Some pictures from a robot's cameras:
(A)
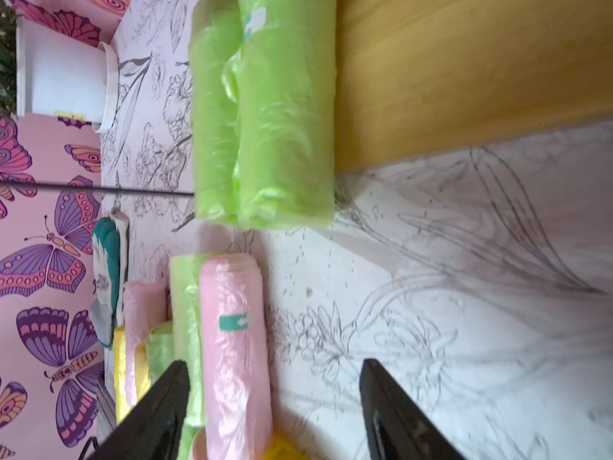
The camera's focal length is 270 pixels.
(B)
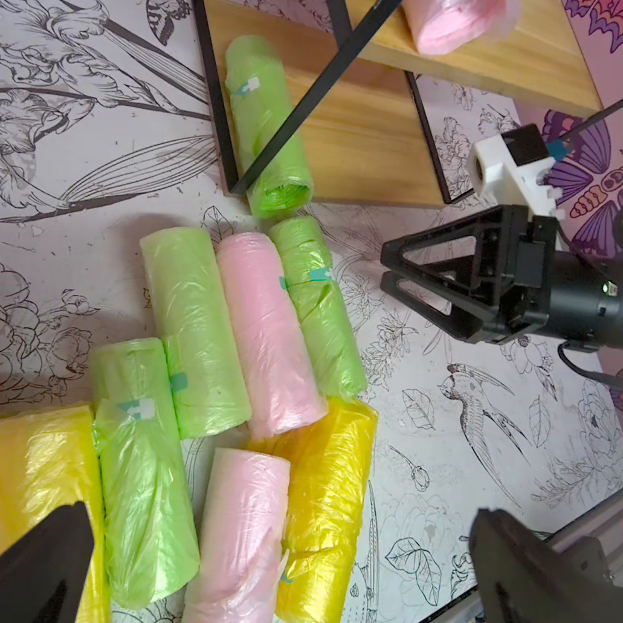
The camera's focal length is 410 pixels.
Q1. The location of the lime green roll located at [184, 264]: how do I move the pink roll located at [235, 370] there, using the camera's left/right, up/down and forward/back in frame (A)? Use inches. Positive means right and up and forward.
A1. -2.0, 2.3, 2.1

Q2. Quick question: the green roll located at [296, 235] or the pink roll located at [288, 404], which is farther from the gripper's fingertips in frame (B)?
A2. green roll

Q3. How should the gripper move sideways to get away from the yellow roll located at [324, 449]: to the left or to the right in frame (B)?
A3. left

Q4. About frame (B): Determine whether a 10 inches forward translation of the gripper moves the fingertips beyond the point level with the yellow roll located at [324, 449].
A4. Yep.

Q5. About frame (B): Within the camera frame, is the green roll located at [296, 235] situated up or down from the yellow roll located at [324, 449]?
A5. up

